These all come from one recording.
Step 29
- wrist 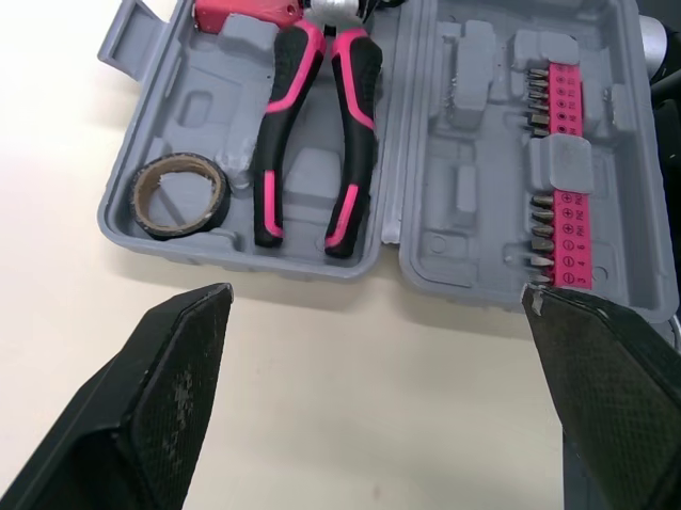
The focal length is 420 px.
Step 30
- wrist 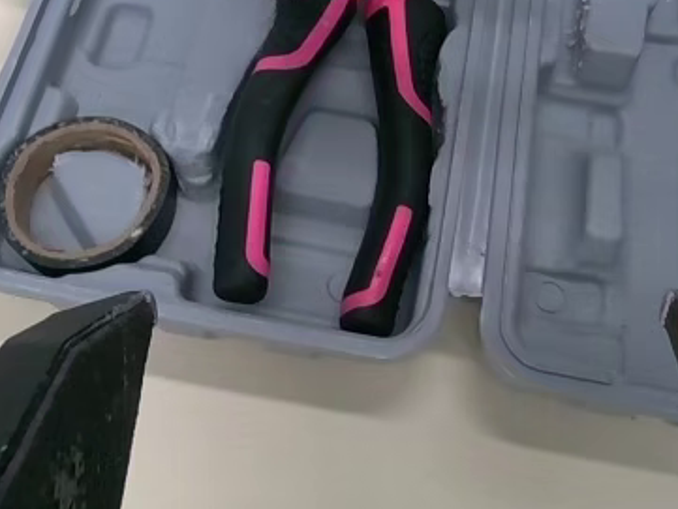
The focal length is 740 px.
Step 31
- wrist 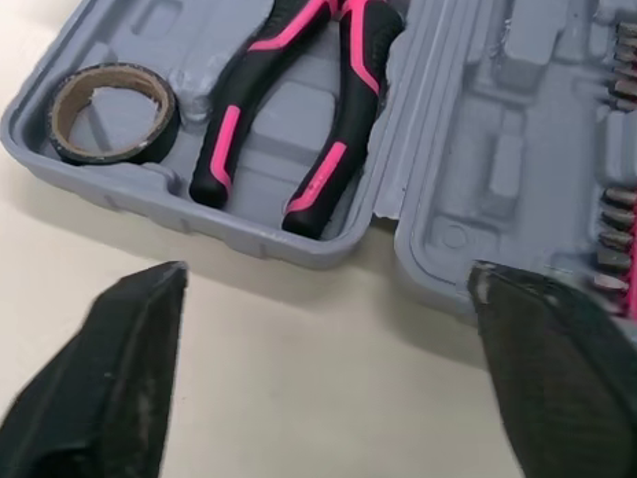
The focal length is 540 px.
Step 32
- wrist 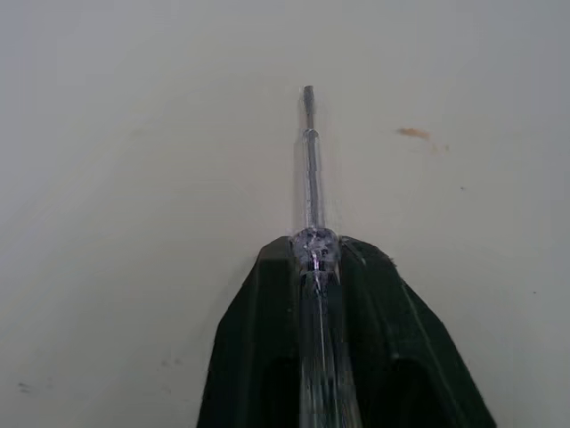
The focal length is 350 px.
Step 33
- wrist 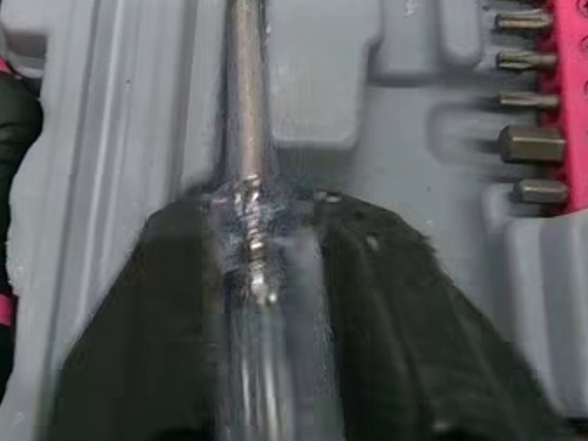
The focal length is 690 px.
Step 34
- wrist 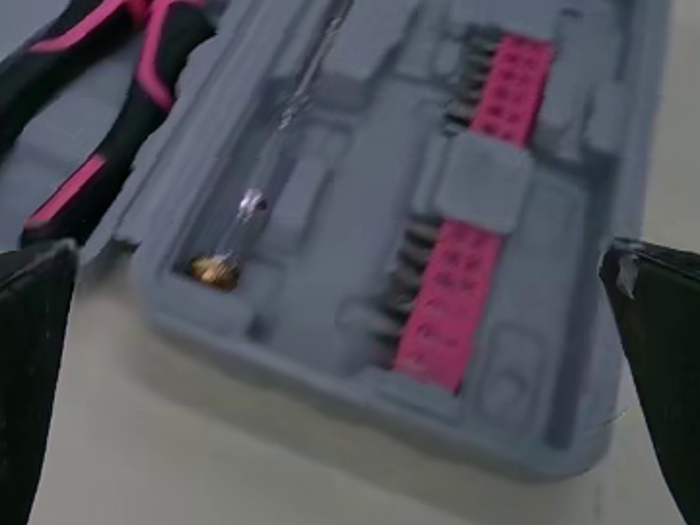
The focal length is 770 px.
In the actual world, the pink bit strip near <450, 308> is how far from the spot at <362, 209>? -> Roughly 3.9 centimetres in a straight line.
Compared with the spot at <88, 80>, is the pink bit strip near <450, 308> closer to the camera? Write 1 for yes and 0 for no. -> 1
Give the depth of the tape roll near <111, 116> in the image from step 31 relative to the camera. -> Somewhere near 17.5 centimetres.
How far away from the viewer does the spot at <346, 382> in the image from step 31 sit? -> That's 15.7 centimetres.
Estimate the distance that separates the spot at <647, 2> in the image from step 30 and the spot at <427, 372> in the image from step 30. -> Close to 12.0 centimetres.
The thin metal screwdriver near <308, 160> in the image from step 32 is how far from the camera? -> It's 11.5 centimetres away.
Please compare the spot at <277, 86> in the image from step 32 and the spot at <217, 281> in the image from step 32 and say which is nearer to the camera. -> The spot at <217, 281> in the image from step 32 is the nearer one.
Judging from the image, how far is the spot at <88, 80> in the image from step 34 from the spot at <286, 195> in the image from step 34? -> 7.1 centimetres
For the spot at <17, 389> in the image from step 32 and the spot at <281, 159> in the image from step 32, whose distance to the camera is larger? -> It's the spot at <281, 159> in the image from step 32.
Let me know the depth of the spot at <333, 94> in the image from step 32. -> The depth is 13.4 centimetres.
